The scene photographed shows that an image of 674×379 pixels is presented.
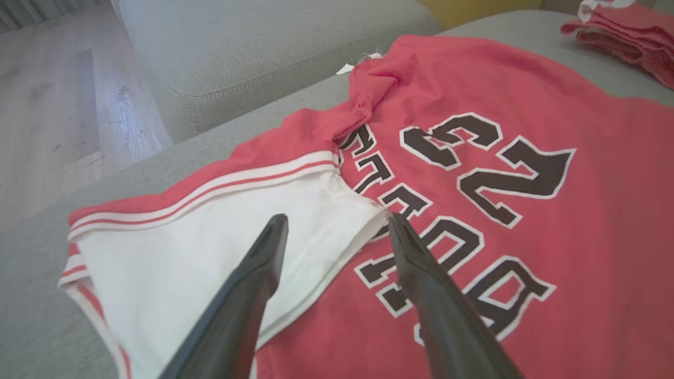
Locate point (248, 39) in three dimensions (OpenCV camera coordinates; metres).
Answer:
(-0.143, -0.261, 0.409)

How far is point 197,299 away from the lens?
0.390ft

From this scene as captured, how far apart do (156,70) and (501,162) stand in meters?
0.525

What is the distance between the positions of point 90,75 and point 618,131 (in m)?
1.857

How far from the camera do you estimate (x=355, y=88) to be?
211 millimetres

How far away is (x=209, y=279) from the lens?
0.124m

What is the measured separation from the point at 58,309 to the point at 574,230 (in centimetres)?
27.8

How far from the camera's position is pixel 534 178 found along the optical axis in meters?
0.155

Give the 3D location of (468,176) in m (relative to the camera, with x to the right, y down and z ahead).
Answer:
(0.080, -0.015, 0.156)

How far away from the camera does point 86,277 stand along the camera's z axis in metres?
0.137

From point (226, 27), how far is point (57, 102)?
4.067 ft

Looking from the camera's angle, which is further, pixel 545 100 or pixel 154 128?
pixel 154 128

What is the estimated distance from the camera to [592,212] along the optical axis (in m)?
0.133

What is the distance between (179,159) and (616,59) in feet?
1.521

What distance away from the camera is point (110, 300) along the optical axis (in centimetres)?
12.0

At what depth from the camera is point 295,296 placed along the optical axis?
115 millimetres

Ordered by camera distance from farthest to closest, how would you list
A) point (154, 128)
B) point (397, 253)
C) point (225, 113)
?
point (154, 128)
point (225, 113)
point (397, 253)

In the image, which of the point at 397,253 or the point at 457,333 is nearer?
the point at 457,333

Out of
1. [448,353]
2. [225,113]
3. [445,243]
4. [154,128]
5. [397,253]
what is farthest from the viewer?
[154,128]

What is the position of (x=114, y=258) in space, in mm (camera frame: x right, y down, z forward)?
(-119, 31, 133)

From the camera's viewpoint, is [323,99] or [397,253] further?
[323,99]

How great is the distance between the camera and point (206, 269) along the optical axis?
5.02 inches

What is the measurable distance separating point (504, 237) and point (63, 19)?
3.375 meters
